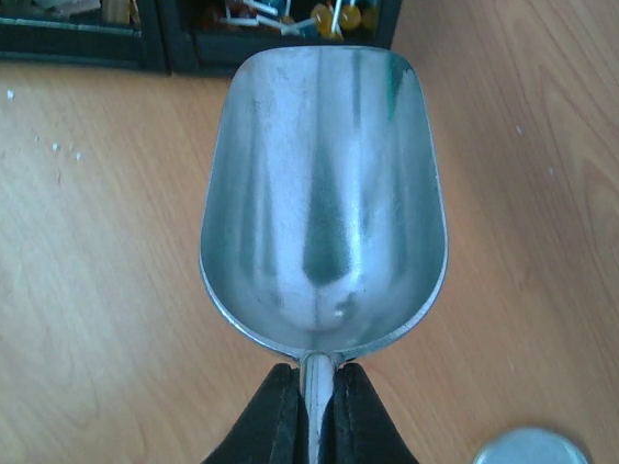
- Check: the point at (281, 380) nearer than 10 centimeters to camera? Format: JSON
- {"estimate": true}
